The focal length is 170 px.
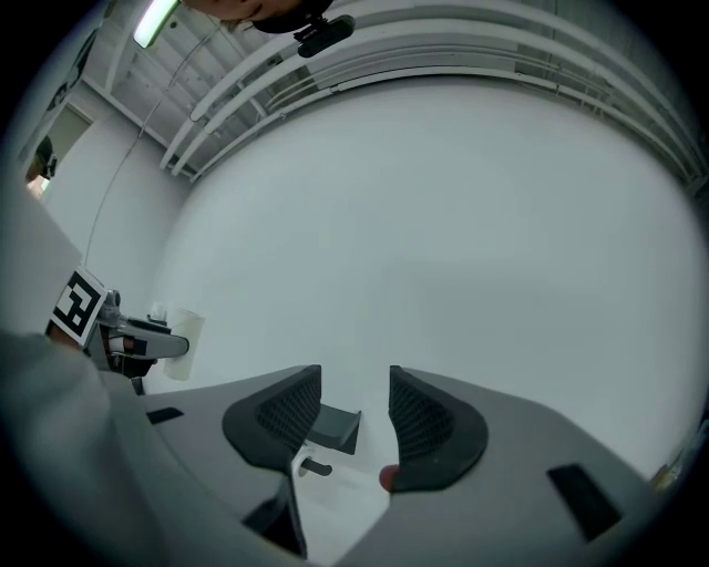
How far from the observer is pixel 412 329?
0.253 meters

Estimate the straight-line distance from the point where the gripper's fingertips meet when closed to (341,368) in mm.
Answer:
191

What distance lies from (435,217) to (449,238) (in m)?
0.054

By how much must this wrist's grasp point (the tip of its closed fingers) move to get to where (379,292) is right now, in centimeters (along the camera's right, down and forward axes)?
(4.8, -3.6, 18.4)

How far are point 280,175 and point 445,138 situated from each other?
60.1cm

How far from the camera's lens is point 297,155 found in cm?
59.4

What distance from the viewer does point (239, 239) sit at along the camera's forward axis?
51.3 cm

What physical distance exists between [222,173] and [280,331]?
1.607m

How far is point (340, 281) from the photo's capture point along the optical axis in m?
0.324

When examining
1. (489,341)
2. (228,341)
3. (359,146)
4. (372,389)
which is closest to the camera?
(489,341)

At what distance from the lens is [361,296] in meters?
0.300

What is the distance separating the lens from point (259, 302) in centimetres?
38.4

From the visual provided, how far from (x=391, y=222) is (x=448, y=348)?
0.255 meters

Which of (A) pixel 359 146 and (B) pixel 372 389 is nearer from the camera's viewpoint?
(B) pixel 372 389

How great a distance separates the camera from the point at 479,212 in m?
0.271

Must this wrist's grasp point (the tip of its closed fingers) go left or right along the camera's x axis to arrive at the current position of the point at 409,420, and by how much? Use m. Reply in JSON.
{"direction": "right", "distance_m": 0.038}

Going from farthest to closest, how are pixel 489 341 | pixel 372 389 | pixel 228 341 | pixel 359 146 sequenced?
pixel 359 146 → pixel 228 341 → pixel 372 389 → pixel 489 341

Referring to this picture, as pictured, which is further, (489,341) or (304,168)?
(304,168)

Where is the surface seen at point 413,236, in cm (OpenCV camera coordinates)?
(10.9, -8.9, 30.2)

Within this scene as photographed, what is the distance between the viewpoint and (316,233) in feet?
1.273

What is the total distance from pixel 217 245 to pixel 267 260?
39.0 cm

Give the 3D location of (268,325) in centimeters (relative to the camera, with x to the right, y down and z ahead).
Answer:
(-20.1, 9.6, 35.4)

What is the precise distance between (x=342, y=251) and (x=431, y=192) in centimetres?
23.4

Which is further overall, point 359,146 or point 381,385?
point 359,146

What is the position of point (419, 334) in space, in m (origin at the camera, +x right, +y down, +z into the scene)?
(0.099, 0.081, 0.247)

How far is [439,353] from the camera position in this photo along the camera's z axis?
0.228 meters

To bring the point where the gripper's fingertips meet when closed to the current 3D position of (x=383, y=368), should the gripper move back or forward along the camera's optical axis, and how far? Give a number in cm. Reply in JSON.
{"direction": "forward", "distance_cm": 14.3}
